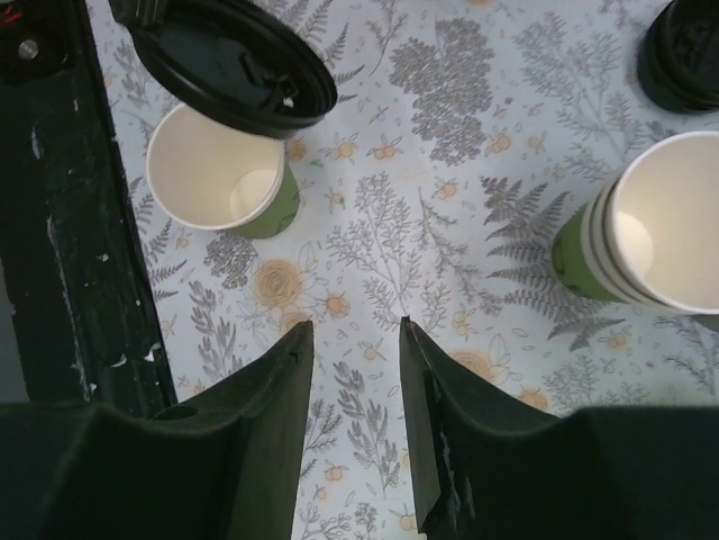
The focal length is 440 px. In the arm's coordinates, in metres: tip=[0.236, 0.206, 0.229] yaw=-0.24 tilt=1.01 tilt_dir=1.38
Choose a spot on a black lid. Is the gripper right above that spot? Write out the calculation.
Black lid: at (223, 55)
Going straight down, the gripper lands at: (379, 334)
Offset right in the image ≈ -0.060 m
Offset up in the image ≈ 0.117 m
Image right, in the arm's axes = (cos(yaw), sin(yaw)) = (cos(-0.24), sin(-0.24)) = (0.971, -0.238)
Image up, in the arm's axes = (-sin(yaw), cos(yaw)) = (0.238, 0.971)
Move = offset right × image right + offset up × image up = -0.060 × (0.971, -0.238) + 0.117 × (0.238, 0.971) = (-0.030, 0.128) m
New position = tip + move = (0.236, 0.206) + (-0.030, 0.128) = (0.206, 0.334) m
Distance to move = √((-0.030)² + 0.128²) = 0.131 m
Lined up (within 0.02 m)? 0.131 ≥ 0.02, so no
